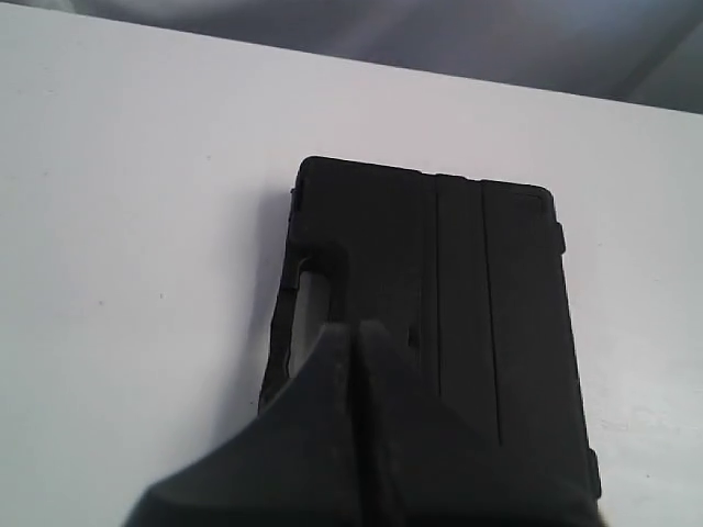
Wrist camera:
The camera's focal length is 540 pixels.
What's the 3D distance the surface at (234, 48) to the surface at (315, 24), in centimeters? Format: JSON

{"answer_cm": 17.7}

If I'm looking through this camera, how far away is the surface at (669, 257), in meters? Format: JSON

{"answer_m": 0.509}

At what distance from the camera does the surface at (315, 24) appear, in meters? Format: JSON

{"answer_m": 0.708}

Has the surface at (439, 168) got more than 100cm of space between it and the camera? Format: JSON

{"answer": false}

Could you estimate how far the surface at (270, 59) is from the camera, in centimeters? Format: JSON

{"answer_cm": 57.0}

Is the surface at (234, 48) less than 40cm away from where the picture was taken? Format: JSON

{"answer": false}

